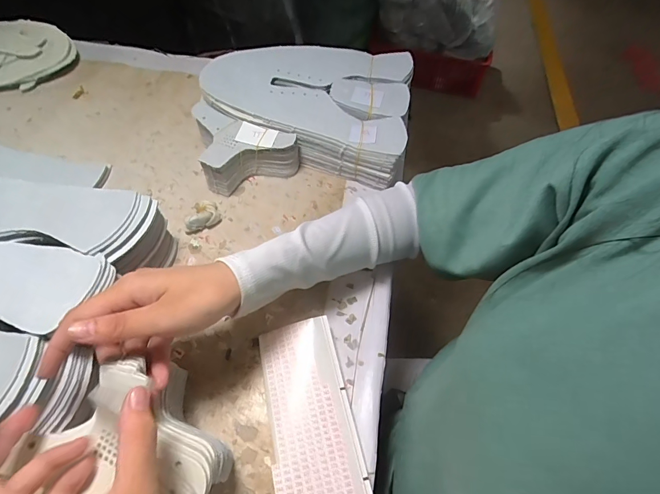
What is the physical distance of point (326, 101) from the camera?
48.2 centimetres

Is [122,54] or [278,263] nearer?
[278,263]

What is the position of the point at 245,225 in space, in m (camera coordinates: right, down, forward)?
(-0.096, -0.024, 0.435)

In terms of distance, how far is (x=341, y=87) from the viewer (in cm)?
49.0

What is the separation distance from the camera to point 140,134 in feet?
1.66

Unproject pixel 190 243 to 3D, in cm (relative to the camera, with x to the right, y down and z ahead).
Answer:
(-15.2, -0.3, 41.9)

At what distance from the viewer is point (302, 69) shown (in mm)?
500

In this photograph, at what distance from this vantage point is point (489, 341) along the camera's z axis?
238mm

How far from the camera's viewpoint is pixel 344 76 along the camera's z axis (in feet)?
1.65

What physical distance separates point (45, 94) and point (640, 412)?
706mm

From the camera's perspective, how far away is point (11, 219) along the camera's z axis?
0.32 metres

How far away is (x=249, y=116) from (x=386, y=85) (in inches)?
7.16

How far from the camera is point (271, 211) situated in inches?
17.55

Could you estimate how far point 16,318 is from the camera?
281 mm

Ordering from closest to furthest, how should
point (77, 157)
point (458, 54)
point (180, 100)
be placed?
point (77, 157)
point (180, 100)
point (458, 54)

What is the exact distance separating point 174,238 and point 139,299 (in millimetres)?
174

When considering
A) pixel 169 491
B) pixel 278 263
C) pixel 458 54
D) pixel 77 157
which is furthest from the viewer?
pixel 458 54

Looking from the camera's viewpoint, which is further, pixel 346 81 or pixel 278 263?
pixel 346 81

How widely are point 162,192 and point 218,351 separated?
0.21 m

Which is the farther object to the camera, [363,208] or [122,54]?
[122,54]

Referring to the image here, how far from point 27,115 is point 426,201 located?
1.766 ft

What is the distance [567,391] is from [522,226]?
0.12 meters

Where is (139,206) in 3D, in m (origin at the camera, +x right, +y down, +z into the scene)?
(-0.173, -0.037, 0.348)
